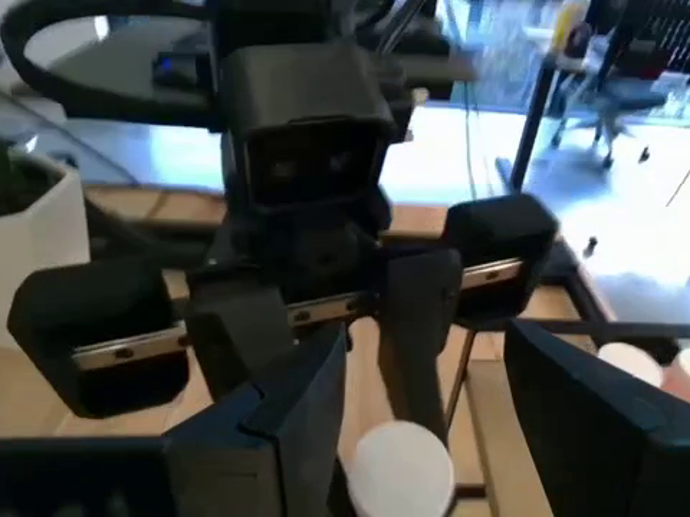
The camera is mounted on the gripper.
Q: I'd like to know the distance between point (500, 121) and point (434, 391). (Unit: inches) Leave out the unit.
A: 138.8
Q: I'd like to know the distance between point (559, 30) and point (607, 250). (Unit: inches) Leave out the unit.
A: 40.9
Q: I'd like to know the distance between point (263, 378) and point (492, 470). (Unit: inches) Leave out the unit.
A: 7.0
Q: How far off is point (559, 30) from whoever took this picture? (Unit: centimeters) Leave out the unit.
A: 200.7
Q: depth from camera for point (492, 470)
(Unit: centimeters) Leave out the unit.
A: 21.3
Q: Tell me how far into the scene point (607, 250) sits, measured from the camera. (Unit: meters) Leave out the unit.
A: 2.122
